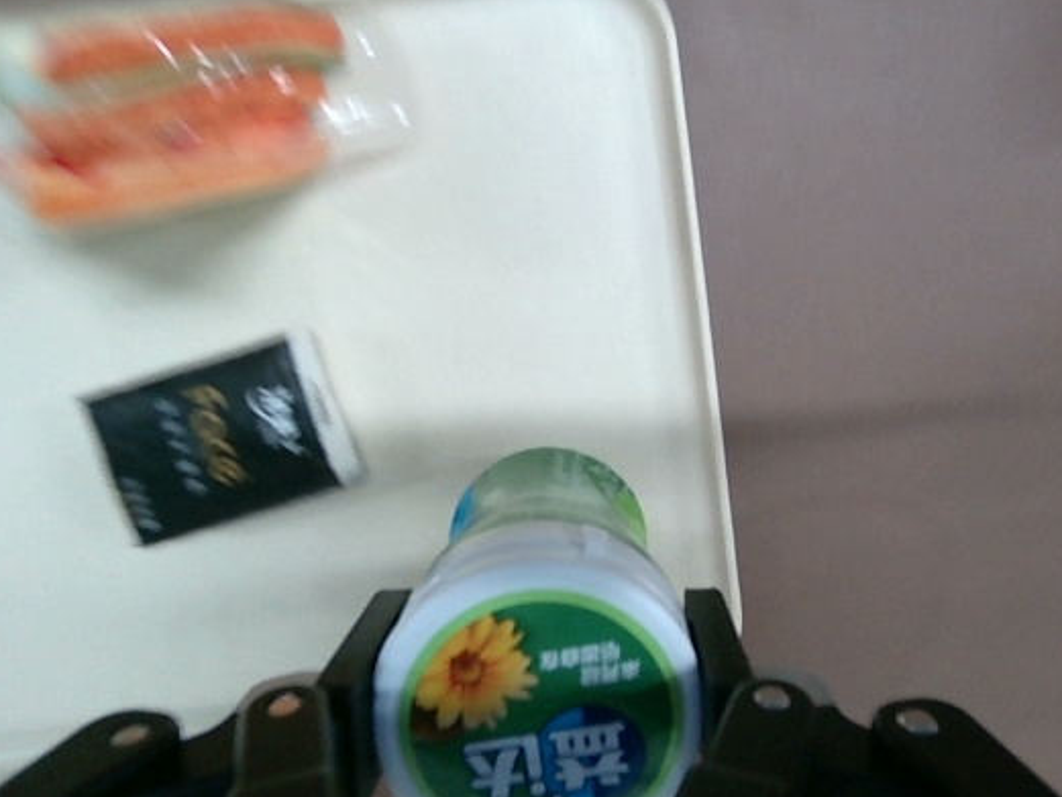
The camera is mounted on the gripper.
Seen from the camera, the black packet lies at a depth of 25.2 cm.
Relative to the camera, the tray sits at a depth of 27.7 cm.
The black packet has a width of 5.0 cm.
The longest side of the black packet is approximately 7.2 cm.
